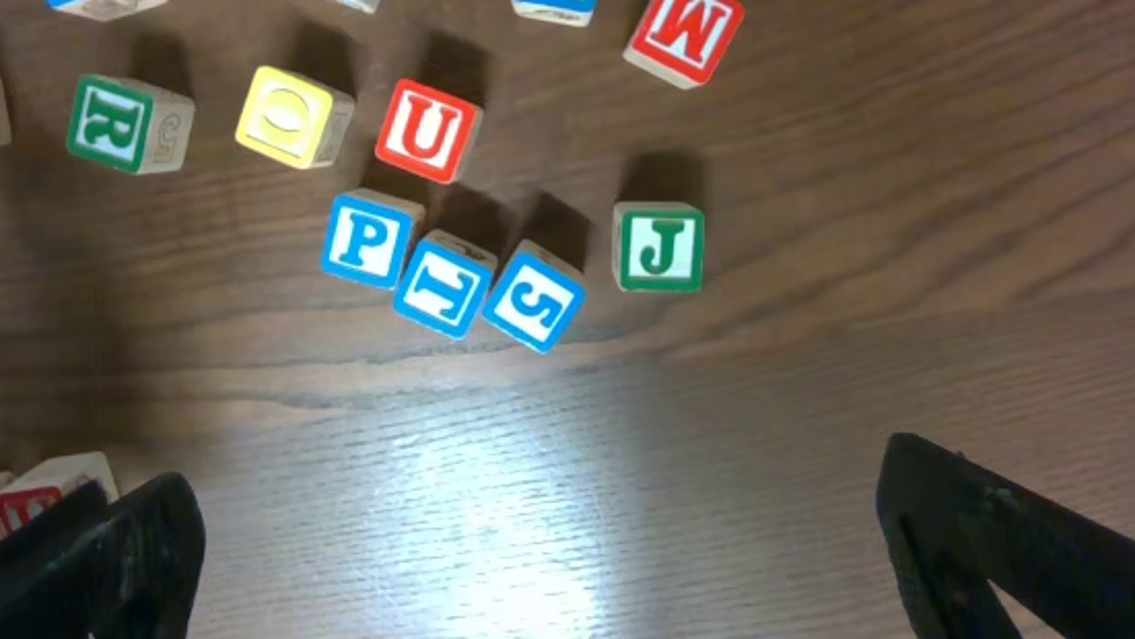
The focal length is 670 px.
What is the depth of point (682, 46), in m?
0.231
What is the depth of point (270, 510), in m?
0.307
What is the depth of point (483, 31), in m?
0.263
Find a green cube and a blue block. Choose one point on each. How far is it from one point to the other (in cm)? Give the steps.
Green cube: at (658, 250), depth ≈ 24.5 cm
Blue block: at (538, 295), depth ≈ 25.0 cm
Gap in the image plane ≈ 4.7 cm
Depth gap = 25.0 − 24.5 = 0.5 cm
Straight-line distance = √(gap in the image plane² + depth gap²) = √(4.7² + 0.5²) = 4.7 cm
